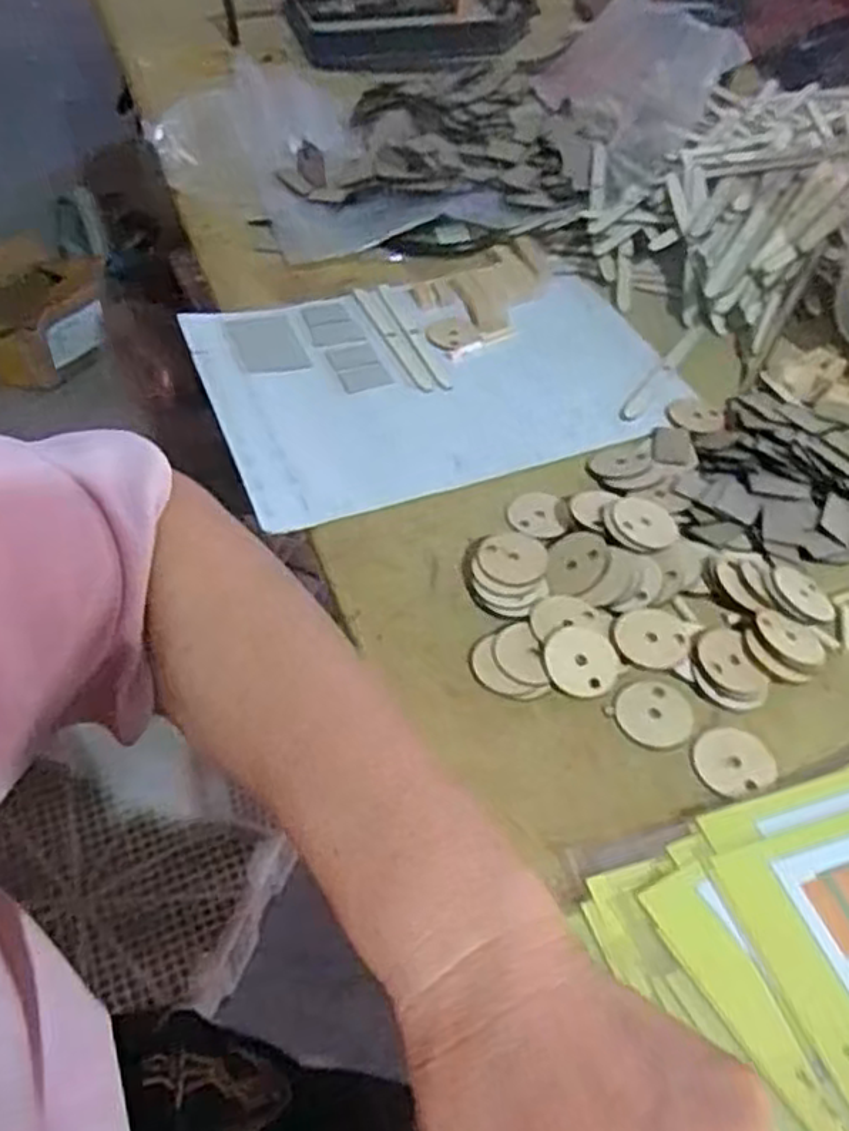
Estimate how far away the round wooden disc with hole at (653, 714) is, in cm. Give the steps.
Edges: (613, 715), (695, 715)
True size: about 3.7 cm
Size in pixels = 695 - 613 = 82 px
Focal length: about 900 px
Depth = focal length * true size / size in pixels = 900 * 3.7 / 82 = 40.6 cm
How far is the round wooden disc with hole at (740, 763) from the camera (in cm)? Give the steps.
Edges: (691, 762), (776, 762)
True size: about 3.7 cm
Size in pixels = 776 - 691 = 85 px
Depth = focal length * true size / size in pixels = 900 * 3.7 / 85 = 39.2 cm
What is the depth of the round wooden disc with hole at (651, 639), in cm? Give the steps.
Edges: (613, 639), (690, 640)
True size: about 3.6 cm
Size in pixels = sqrt((690 - 613)^2 + (640 - 639)^2) = 77 px
Depth = focal length * true size / size in pixels = 900 * 3.6 / 77 = 42.1 cm
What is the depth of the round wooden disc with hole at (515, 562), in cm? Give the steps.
Edges: (474, 559), (548, 559)
True size: about 3.7 cm
Size in pixels = 548 - 474 = 74 px
Depth = focal length * true size / size in pixels = 900 * 3.7 / 74 = 45.0 cm
